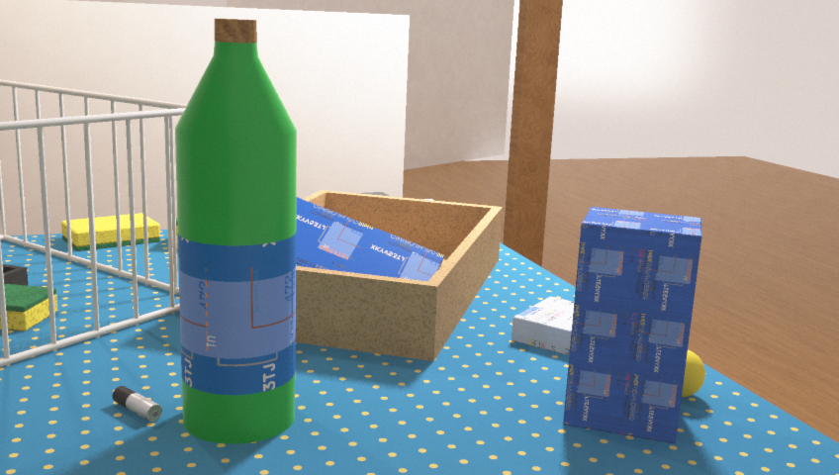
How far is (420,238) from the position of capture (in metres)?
1.192

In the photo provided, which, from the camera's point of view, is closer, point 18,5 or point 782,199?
point 18,5

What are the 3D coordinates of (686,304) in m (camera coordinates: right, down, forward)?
(0.202, 0.051, 0.655)

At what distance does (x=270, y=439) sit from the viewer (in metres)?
0.662

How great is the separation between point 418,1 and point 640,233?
5024mm

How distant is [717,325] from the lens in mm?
2945

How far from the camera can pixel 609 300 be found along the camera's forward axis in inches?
26.46

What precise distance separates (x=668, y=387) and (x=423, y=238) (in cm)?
56.2

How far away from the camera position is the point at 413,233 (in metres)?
1.193

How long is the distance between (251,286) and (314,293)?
0.714 feet

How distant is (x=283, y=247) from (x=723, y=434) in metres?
0.385

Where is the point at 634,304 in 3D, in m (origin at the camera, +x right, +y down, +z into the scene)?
(0.166, 0.052, 0.667)

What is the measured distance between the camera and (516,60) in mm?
3084

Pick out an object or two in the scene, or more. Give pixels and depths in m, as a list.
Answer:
- battery [137,403]: 0.686 m
- bottle [236,246]: 0.615 m

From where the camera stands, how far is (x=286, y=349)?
662mm

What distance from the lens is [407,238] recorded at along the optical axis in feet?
3.929

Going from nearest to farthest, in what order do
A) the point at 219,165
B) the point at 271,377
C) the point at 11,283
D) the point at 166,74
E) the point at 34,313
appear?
the point at 219,165
the point at 271,377
the point at 34,313
the point at 11,283
the point at 166,74

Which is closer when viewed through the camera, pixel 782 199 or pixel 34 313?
pixel 34 313
